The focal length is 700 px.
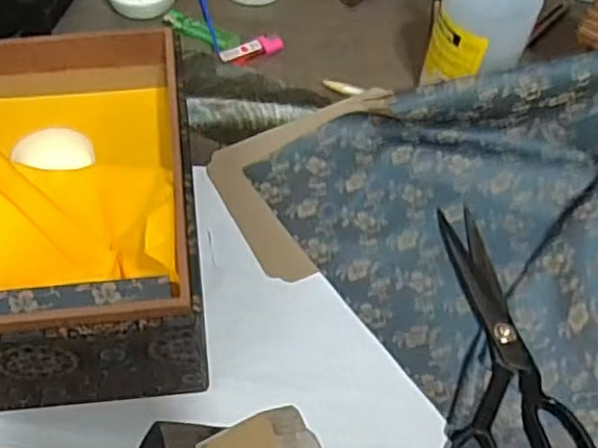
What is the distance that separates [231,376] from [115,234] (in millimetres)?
134

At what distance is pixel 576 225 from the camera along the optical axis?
561 millimetres

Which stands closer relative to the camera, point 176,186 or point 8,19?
point 176,186

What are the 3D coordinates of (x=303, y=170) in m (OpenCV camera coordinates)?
(0.003, -0.046, 0.606)

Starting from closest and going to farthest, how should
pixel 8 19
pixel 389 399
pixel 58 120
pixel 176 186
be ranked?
pixel 176 186, pixel 389 399, pixel 58 120, pixel 8 19

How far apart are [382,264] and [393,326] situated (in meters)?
0.054

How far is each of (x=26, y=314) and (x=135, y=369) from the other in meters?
0.084

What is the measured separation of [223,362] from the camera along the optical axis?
0.505 m

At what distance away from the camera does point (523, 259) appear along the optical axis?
0.571m

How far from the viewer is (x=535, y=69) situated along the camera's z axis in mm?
582

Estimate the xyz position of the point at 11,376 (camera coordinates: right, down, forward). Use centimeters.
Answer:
(-18.3, 9.8, 43.0)

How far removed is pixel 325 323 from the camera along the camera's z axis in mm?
530

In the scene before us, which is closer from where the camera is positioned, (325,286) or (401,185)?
(325,286)

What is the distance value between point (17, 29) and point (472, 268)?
484 millimetres

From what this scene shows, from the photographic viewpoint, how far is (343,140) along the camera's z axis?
626 millimetres

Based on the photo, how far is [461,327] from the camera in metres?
0.539

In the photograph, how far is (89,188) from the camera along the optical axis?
0.520 metres

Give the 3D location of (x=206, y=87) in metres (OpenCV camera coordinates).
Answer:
(-0.088, -0.129, 0.654)

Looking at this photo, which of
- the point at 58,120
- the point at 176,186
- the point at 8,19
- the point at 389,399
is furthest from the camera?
the point at 8,19

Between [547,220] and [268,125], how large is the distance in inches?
9.98

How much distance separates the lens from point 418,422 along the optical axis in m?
0.495

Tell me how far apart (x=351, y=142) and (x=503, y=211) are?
142 millimetres

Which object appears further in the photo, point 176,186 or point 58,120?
point 58,120
